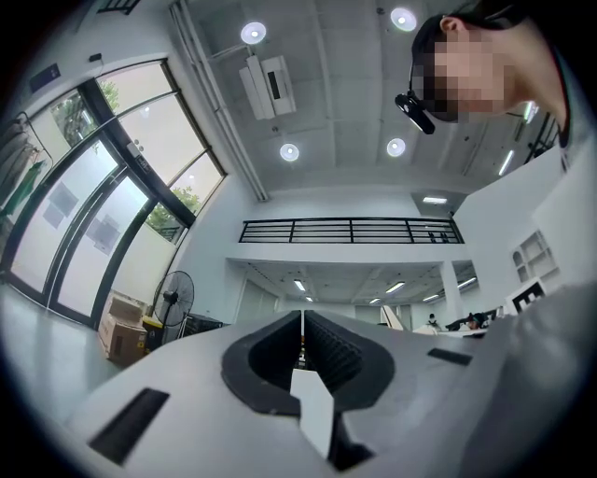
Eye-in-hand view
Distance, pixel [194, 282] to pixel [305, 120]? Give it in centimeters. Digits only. 533
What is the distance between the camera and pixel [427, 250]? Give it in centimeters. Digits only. 252
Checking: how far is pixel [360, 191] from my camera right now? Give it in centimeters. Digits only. 419
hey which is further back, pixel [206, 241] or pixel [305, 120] pixel [305, 120]
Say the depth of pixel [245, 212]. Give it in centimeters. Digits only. 447
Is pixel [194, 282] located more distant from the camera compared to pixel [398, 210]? No.
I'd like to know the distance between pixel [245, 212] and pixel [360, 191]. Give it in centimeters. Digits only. 381
